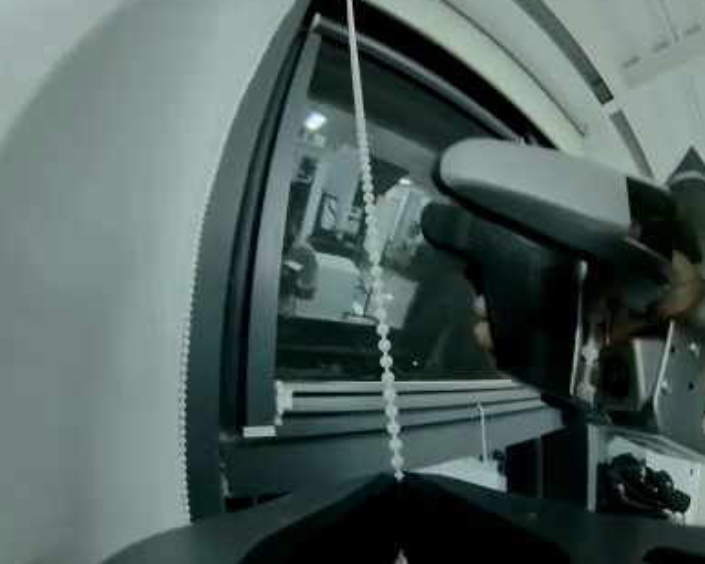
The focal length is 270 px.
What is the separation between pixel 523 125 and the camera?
723mm

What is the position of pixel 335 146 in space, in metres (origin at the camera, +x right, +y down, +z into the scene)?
(-0.031, -0.217, 0.437)

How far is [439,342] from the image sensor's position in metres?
0.408

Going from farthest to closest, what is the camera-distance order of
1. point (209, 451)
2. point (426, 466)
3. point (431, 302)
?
point (431, 302)
point (426, 466)
point (209, 451)

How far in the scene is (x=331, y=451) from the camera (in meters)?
0.270

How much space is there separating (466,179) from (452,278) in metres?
0.394

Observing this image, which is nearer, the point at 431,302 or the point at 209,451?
the point at 209,451

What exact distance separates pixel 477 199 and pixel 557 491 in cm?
76.0

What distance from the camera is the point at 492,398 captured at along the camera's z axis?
393mm

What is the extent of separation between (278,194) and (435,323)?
29.3 centimetres

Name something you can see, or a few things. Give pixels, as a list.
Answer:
- bead chain (378, 291)

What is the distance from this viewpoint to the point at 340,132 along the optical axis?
17.78 inches

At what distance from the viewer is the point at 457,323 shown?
436mm

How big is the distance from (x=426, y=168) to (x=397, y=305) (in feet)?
0.968

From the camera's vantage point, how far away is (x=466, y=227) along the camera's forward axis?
13.6cm

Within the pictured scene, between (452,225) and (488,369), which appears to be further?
(488,369)

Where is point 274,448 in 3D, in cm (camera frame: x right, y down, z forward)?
(-8.6, 16.9, 25.1)

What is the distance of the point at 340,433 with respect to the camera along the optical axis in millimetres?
282
